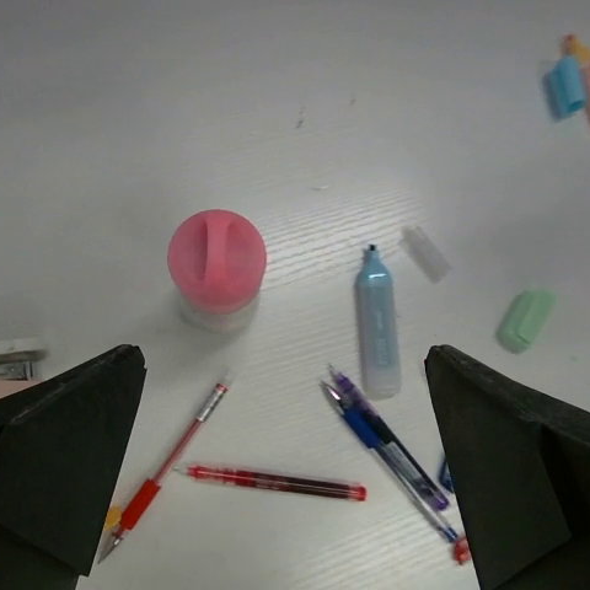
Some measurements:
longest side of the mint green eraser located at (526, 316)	1.9 inches
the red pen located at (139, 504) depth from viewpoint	11.2 inches
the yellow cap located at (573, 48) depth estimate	15.2 inches
